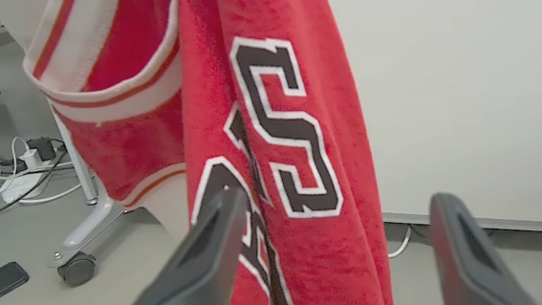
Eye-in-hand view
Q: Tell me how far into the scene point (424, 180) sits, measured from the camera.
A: 30.1 in
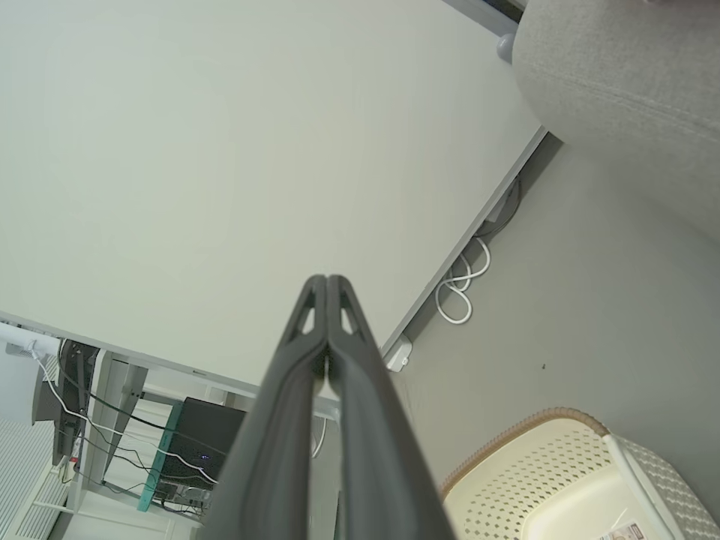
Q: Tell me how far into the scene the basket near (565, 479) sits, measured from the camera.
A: 19.1 in
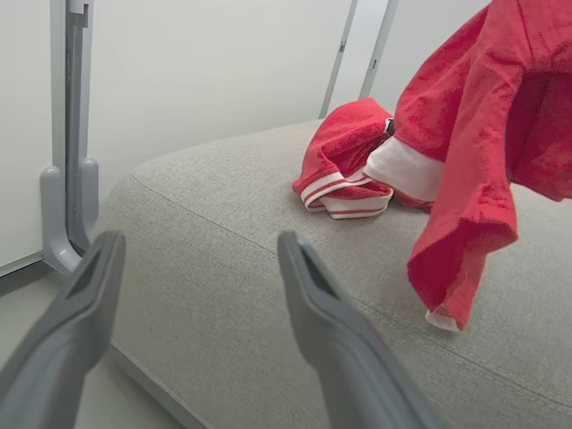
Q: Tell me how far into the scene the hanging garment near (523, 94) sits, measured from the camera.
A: 10.0 in
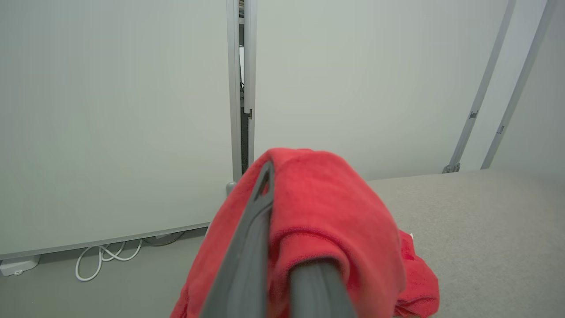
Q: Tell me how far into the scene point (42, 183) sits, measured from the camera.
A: 22.3 in
